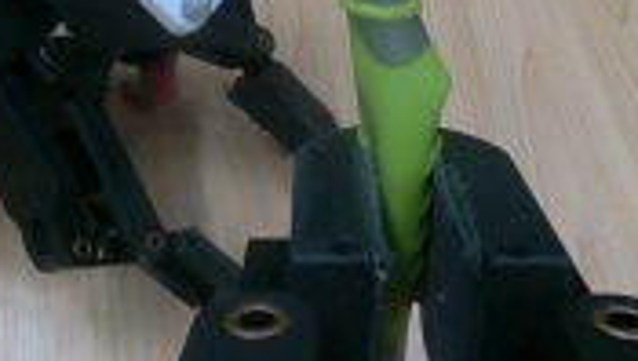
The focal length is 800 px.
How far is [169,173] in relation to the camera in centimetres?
28.8

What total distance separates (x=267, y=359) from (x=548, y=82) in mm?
290

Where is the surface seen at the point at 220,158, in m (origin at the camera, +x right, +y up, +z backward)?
(-0.036, 0.008, -0.293)

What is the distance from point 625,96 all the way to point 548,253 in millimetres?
282

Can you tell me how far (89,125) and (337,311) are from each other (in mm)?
149

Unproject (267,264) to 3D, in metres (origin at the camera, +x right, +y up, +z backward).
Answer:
(-0.006, -0.009, -0.090)

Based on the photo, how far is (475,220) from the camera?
0.083 meters

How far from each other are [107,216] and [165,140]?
0.081 metres

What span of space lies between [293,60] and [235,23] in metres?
0.070

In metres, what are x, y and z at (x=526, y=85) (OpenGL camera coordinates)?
(0.087, 0.040, -0.330)

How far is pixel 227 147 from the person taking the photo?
296 mm

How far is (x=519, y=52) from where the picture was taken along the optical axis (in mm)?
340

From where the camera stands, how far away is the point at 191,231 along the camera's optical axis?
226mm

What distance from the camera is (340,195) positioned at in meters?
0.090

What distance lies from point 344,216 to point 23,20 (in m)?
0.143

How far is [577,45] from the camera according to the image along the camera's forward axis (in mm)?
346

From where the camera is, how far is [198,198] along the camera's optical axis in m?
0.283

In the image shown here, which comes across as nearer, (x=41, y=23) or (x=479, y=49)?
(x=41, y=23)

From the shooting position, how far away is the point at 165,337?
0.835 ft
